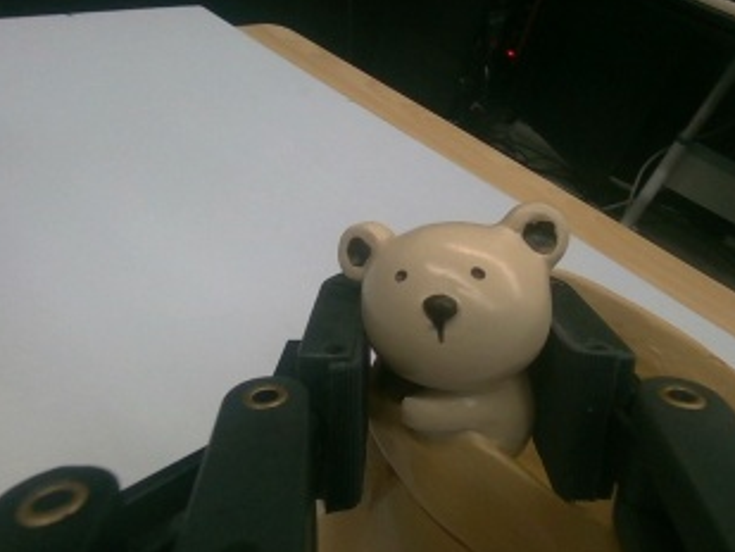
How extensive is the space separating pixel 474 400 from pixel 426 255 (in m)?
0.025

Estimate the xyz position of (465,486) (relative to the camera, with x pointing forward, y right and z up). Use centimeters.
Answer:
(8.1, 1.6, -3.3)

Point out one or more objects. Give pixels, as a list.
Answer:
- tan cup (714, 386)

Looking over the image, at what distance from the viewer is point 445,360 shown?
8.1cm

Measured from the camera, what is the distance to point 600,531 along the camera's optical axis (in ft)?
0.243

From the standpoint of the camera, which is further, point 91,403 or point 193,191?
point 193,191

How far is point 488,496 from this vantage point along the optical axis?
7.9 cm

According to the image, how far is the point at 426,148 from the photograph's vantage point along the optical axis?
0.406 meters

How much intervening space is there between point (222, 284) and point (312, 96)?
231mm

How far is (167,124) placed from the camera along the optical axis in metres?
0.342

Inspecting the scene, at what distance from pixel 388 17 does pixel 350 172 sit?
120.3 centimetres

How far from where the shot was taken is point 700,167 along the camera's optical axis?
1.468 metres

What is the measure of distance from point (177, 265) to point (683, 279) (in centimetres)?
36.2

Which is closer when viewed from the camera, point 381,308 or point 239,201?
point 381,308

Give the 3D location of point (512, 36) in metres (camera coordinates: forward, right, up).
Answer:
(1.903, 0.541, 0.890)

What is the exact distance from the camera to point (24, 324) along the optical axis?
21.1 cm

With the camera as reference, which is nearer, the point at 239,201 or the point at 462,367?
the point at 462,367

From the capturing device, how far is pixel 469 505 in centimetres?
8.0
